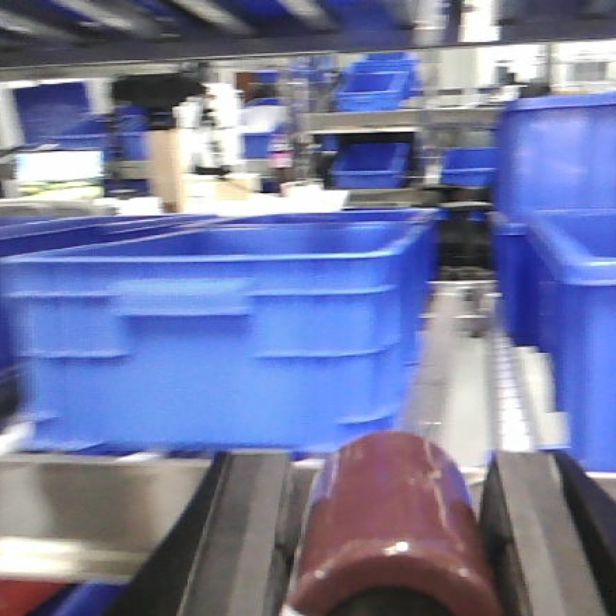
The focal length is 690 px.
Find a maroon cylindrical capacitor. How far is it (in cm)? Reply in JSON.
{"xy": [391, 555], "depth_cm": 9.0}
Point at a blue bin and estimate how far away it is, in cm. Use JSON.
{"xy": [221, 336], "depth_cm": 53.1}
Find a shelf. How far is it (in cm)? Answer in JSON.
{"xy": [67, 513], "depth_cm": 53.7}
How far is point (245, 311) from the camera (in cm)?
51.9
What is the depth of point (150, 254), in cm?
76.8
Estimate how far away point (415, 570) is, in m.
0.091
